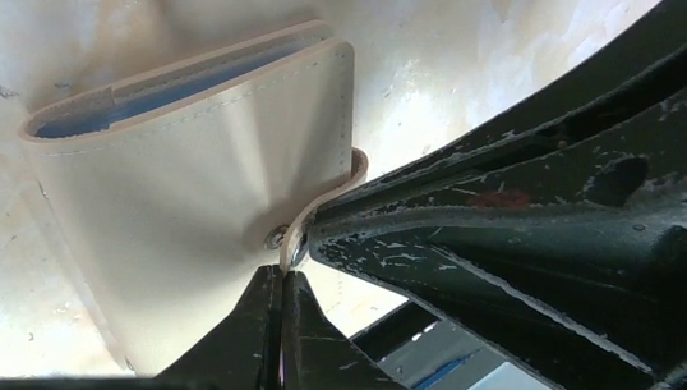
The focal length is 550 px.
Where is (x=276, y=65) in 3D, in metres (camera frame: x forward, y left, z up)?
(0.125, 0.015, 0.029)

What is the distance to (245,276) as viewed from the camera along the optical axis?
0.151 metres

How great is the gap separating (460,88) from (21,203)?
5.56 inches

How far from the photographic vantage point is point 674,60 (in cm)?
9.0

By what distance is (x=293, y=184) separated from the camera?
0.473ft

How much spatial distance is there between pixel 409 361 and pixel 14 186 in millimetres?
244

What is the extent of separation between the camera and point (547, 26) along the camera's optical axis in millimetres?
203

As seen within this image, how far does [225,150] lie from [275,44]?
0.031m

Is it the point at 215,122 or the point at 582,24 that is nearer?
the point at 215,122

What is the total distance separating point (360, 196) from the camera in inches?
5.23

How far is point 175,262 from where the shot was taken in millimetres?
135

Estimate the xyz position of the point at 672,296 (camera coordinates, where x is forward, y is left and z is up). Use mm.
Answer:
(109, -61, -19)

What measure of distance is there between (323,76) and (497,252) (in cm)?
5.6

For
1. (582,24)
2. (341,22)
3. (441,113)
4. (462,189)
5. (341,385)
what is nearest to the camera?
(341,385)

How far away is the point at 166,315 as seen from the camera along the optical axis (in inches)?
5.75

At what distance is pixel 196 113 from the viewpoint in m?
0.115

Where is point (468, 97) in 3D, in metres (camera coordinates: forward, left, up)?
(0.199, -0.042, 0.034)

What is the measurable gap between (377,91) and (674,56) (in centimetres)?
9.0

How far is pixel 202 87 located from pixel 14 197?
0.050 meters

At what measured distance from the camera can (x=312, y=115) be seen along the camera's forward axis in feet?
0.449

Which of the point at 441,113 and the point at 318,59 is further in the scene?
the point at 441,113

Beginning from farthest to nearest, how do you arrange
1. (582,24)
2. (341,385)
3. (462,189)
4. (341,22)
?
1. (582,24)
2. (341,22)
3. (462,189)
4. (341,385)

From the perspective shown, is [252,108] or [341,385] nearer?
[341,385]
